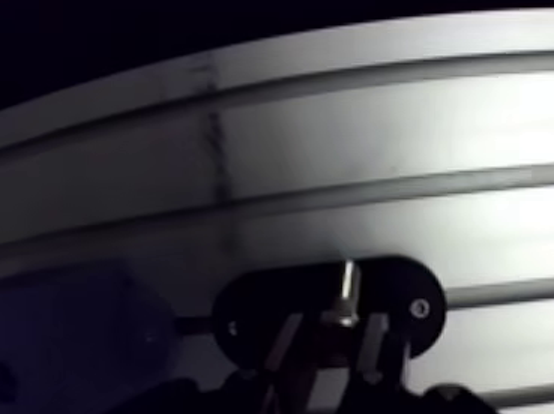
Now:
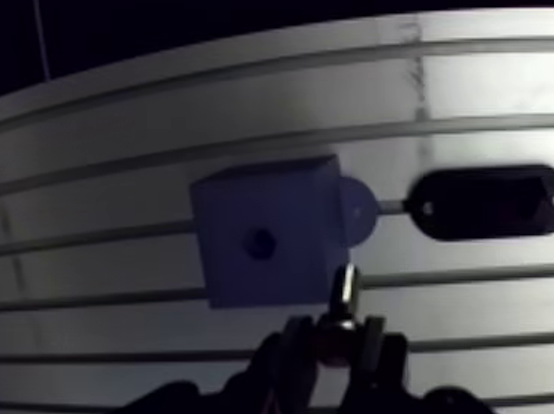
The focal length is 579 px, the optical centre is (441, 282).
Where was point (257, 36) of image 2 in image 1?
[37, 104]
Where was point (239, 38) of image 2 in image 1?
[20, 108]
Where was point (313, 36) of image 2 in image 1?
[92, 98]
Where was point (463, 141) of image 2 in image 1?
[283, 227]
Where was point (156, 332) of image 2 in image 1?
out of view
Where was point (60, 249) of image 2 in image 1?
out of view
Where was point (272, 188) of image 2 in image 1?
[3, 308]
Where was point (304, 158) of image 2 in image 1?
[89, 260]
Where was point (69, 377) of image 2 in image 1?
out of view
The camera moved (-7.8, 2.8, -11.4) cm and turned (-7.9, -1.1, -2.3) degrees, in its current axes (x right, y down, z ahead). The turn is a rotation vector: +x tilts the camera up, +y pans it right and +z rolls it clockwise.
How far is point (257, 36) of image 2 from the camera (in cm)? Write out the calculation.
Same point in image 1: (37, 104)
Lens distortion: too large to triangulate
Depth ≈ 33.0 cm
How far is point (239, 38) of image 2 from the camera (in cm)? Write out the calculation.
Same point in image 1: (20, 108)
Lens distortion: too large to triangulate
Depth ≈ 33.0 cm
